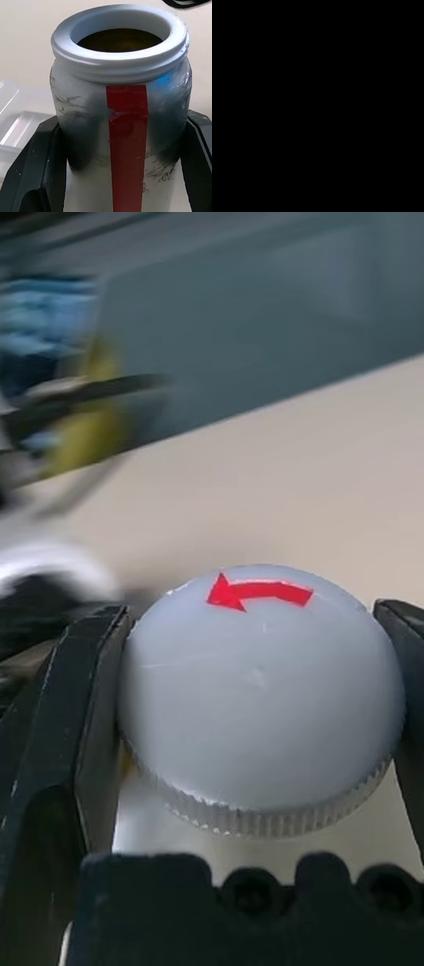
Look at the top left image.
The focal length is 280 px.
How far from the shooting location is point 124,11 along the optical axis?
0.10 m

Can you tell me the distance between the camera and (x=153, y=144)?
0.10m

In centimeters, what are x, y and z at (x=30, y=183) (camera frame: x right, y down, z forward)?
(-2.2, 2.3, 8.2)

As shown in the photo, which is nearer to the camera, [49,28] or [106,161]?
[106,161]

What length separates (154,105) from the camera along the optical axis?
0.09 meters

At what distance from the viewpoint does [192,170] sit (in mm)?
101

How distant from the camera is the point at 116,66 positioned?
3.12 inches

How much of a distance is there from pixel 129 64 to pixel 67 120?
3.1cm

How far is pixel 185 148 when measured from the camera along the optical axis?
10.7 centimetres

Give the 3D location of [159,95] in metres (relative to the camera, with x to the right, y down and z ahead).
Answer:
(0.016, -0.003, 0.086)

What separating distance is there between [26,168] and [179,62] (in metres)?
0.06

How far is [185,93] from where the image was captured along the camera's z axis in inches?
3.69

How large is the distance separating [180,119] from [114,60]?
0.03m

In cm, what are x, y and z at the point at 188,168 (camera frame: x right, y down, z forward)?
(3.0, 2.3, 10.4)

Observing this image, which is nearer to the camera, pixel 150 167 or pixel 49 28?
pixel 150 167

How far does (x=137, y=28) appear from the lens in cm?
10.6

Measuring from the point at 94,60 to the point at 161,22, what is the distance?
33 mm

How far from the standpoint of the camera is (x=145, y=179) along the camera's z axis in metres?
0.10

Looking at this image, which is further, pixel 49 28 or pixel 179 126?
pixel 49 28

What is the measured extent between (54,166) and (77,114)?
0.02m

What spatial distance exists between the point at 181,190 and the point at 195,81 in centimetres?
17.2
